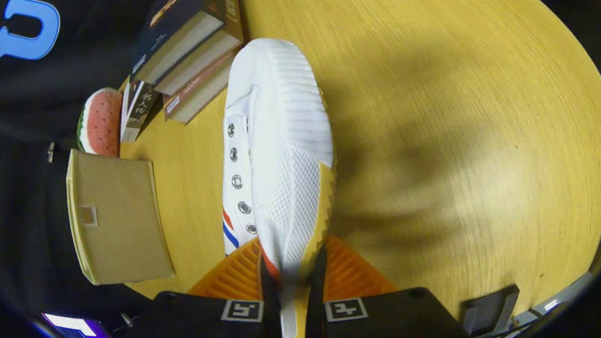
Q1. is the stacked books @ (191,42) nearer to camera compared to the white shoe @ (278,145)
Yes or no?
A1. No.

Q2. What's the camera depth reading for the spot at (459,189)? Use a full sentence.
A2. The estimated depth of the spot at (459,189) from the camera is 0.170 metres.

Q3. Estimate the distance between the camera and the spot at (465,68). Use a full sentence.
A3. The estimated depth of the spot at (465,68) from the camera is 0.164 metres.

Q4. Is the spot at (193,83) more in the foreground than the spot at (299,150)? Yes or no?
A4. No.

